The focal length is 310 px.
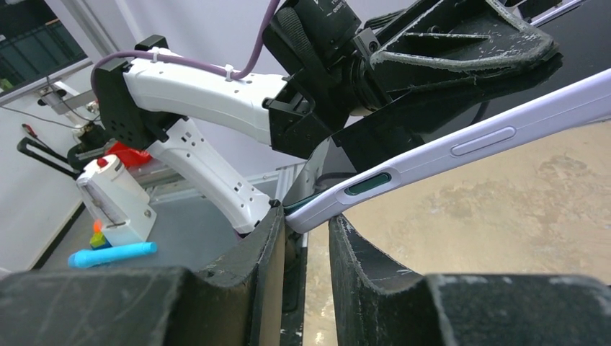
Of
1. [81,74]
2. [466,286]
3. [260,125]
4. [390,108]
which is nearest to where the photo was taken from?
[466,286]

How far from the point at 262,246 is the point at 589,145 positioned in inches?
29.72

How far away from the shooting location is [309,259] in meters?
0.60

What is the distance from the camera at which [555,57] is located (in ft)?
0.31

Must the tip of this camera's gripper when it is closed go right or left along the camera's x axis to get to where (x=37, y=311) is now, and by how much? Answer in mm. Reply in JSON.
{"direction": "left", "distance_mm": 27}

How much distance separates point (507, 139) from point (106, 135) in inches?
64.76

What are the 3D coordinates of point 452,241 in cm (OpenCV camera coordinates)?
(24.6, 11.1, 54.2)

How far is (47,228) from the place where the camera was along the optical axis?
2.28 metres

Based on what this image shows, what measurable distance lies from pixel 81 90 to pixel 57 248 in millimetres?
1950

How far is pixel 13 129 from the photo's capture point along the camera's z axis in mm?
2208

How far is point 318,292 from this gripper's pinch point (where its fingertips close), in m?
0.44

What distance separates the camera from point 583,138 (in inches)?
24.24

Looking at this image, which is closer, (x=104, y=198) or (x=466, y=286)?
(x=466, y=286)

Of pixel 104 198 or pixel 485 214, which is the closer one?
pixel 485 214

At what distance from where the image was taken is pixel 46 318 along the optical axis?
32 mm

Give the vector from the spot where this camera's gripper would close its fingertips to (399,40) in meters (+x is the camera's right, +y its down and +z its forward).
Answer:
(0.047, -0.096, 0.010)

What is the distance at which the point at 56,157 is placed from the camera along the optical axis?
65.44 inches

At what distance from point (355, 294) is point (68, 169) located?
6.753ft

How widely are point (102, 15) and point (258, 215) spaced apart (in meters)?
0.50

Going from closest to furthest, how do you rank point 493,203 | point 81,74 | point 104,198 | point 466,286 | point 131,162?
1. point 466,286
2. point 493,203
3. point 104,198
4. point 81,74
5. point 131,162

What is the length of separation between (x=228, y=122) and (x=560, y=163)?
2.038ft

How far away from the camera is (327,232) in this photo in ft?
2.11

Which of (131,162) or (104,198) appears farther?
(131,162)

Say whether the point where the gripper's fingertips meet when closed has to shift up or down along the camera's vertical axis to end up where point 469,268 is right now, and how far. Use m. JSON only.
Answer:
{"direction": "down", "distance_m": 0.120}

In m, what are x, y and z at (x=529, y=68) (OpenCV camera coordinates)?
(0.070, -0.035, 0.099)

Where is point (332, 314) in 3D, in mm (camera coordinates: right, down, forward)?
(35, 225, 512)

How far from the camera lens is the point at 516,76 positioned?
4.06 inches
